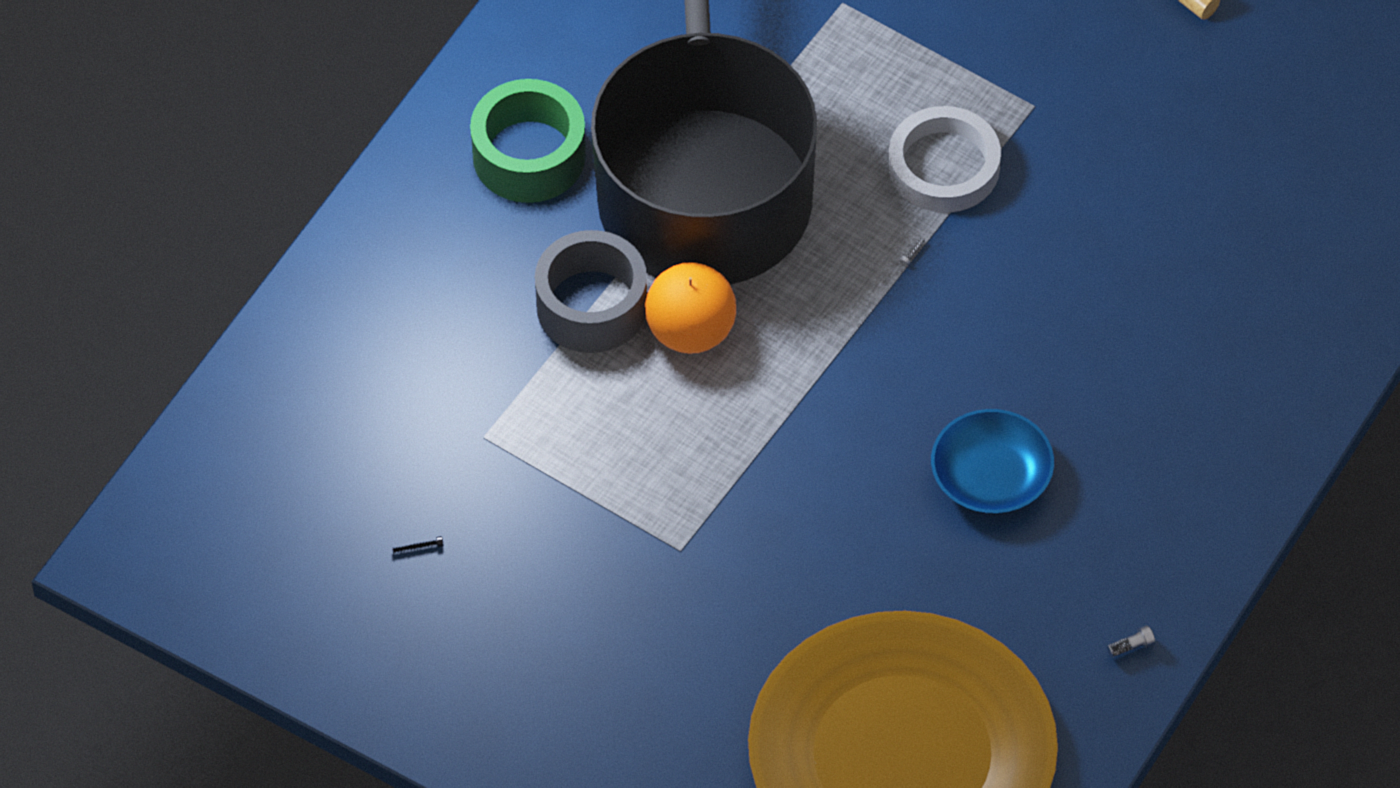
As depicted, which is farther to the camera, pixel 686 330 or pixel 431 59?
pixel 431 59

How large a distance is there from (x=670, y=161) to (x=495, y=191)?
6.32 inches

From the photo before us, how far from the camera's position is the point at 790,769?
16.987 feet

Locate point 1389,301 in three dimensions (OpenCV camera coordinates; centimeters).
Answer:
(61.3, -8.2, 544.5)

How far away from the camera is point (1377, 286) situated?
5.45 metres

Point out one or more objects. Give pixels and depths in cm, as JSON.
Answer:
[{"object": "pot", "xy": [705, 152], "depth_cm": 553.3}]

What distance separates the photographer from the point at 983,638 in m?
5.24

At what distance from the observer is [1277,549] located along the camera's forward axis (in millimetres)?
5306

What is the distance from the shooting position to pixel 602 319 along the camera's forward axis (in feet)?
17.66

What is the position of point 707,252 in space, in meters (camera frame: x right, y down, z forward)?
(0.007, -0.125, 5.409)

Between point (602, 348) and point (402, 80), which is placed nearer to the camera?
point (602, 348)

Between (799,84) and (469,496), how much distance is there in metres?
0.48

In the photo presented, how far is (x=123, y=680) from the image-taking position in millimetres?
5951

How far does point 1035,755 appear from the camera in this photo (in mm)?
5179

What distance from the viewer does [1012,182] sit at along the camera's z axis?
5519 mm

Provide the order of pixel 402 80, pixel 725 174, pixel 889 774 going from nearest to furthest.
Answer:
pixel 889 774 < pixel 725 174 < pixel 402 80

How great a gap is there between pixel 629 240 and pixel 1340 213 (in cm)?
64.0

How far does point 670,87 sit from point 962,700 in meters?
0.66
